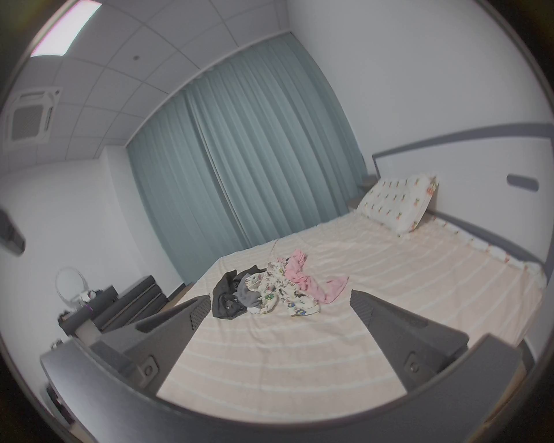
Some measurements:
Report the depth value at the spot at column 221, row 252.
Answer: 207.3 cm
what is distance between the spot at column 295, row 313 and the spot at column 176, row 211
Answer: 223.3 cm
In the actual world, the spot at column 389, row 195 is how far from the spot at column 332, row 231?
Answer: 49.4 cm
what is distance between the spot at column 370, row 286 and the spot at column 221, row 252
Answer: 197.8 cm
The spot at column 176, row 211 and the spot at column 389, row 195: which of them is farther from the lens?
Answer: the spot at column 176, row 211
